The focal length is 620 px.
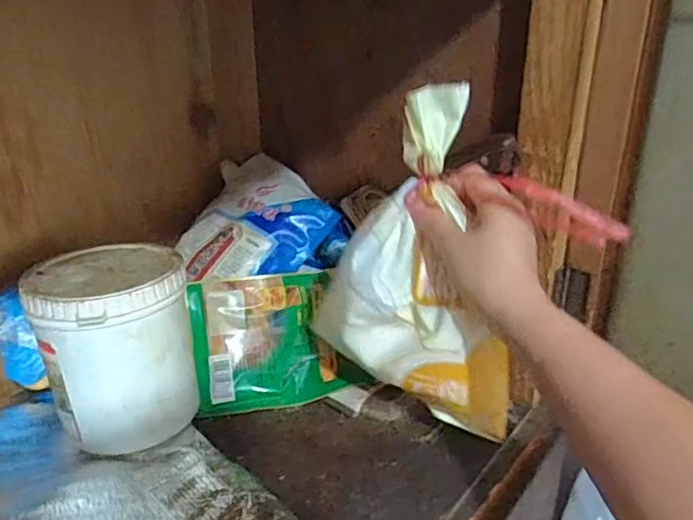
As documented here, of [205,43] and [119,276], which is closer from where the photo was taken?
[119,276]

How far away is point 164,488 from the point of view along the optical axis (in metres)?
0.44

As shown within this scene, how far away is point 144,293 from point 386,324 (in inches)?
6.71

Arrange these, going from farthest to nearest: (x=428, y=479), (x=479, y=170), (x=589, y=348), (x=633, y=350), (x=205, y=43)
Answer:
(x=205, y=43) → (x=633, y=350) → (x=428, y=479) → (x=479, y=170) → (x=589, y=348)

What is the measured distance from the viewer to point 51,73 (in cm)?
51.3

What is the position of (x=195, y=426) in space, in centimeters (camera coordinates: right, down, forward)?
(-12.2, 13.4, 50.3)

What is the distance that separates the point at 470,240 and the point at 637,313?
19.5 cm

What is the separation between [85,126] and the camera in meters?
0.55

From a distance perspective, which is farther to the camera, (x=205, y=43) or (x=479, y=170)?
(x=205, y=43)

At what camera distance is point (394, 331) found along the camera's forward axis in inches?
17.33

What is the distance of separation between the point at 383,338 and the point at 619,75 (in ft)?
0.80

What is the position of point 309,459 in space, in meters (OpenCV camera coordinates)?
(-0.029, 0.154, 0.480)

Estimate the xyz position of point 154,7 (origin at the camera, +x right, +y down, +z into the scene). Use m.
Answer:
(-0.175, -0.230, 0.568)

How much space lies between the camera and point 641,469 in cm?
28.1

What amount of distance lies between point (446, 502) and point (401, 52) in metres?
0.36

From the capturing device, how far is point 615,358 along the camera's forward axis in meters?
0.32

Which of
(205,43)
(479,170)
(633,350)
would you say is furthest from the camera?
(205,43)

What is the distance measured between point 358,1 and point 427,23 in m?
0.07

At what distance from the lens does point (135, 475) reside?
45.2cm

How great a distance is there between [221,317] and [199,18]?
291mm

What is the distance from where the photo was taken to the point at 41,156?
1.711ft

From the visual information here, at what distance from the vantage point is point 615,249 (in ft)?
1.58

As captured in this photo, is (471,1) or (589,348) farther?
(471,1)
